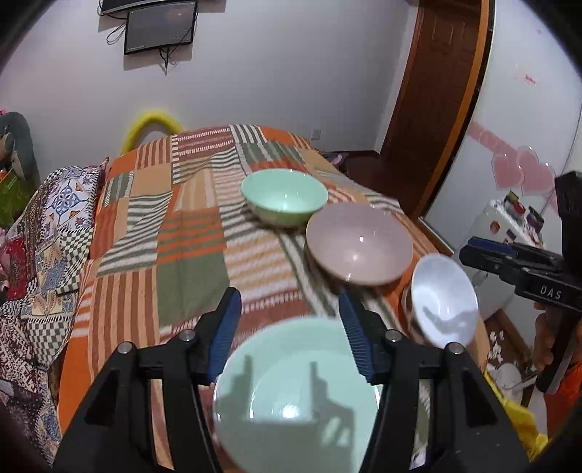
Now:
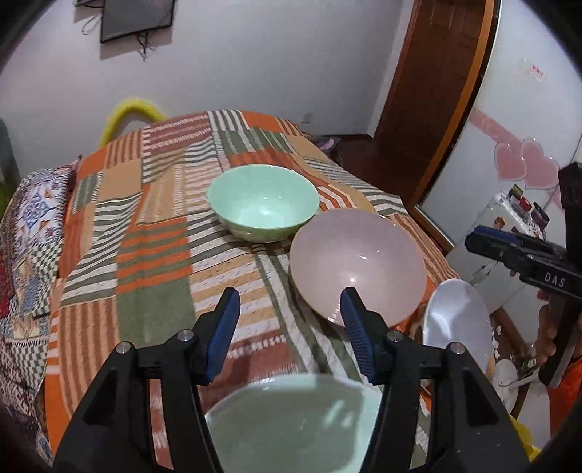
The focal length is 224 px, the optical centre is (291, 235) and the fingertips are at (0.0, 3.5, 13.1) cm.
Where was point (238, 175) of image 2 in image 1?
[263, 176]
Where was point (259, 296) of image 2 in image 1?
[281, 263]
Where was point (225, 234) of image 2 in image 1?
[254, 220]
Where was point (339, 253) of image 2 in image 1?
[344, 235]
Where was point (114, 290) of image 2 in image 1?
[154, 262]
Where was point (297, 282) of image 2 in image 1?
[313, 251]
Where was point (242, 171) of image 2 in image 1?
[265, 173]
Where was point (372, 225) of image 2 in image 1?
[369, 215]
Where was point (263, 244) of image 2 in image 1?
[284, 229]
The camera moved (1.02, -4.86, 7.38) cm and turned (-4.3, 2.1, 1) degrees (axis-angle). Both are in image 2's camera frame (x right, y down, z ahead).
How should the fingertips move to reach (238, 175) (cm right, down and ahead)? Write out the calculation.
Same point in image 1: (263, 176)
Lens distortion: small
With the camera's turn undone = (263, 176) rotated by (4.3, -2.1, -1) degrees = (253, 158)
Parallax in y = 158 − 175 = -17 px
Pixels from centre = 158 − 235 = -77 px
Depth = (focal length × move down − pixels from centre × move ahead) ÷ parallax = (224 × (-4.86) − (-77) × 7.38) ÷ (-17) = (-1088.64 − (-568.26)) ÷ (-17) = -520.38 ÷ (-17) = 30.6 cm
Right of the camera ≈ -7.6 cm
Down from the camera ≈ -8.6 cm
Offset = (right, down, depth) − fingertips = (-7.6, -8.6, 30.6) − (0.0, 3.5, 13.1) = (-7.6, -12.1, 17.5) cm
Between the fingers? no
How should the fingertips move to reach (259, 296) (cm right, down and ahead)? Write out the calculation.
Same point in image 1: (281, 263)
Lens distortion: small
With the camera's turn undone = (281, 263) rotated by (4.3, -2.1, -1) degrees = (273, 246)
Parallax in y = 246 − 296 = -50 px
Pixels from centre = 246 − 235 = 11 px
Depth = (focal length × move down − pixels from centre × move ahead) ÷ parallax = (224 × (-4.86) − 11 × 7.38) ÷ (-50) = (-1088.64 − 81.18) ÷ (-50) = -1169.82 ÷ (-50) = 23.4 cm
Right of the camera ≈ -3.5 cm
Down from the camera ≈ 6.6 cm
Offset = (right, down, depth) − fingertips = (-3.5, 6.6, 23.4) − (0.0, 3.5, 13.1) = (-3.5, 3.1, 10.3) cm
Between the fingers? no
